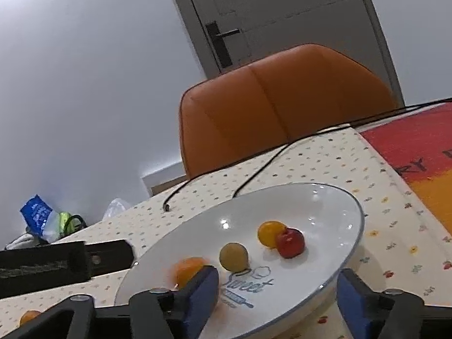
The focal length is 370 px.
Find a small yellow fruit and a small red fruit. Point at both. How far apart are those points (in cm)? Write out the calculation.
Small yellow fruit: pixel (233, 256), depth ≈ 30.3 cm
Small red fruit: pixel (290, 243), depth ≈ 29.7 cm
Gap in the image plane ≈ 4.9 cm
Depth gap = 30.3 - 29.7 = 0.6 cm
Straight-line distance = √(gap in the image plane² + depth gap²) = √(4.9² + 0.6²) = 4.9 cm
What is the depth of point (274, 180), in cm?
49.4
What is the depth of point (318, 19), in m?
1.64
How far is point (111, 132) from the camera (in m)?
1.79
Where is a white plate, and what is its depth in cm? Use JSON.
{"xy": [260, 302], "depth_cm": 26.1}
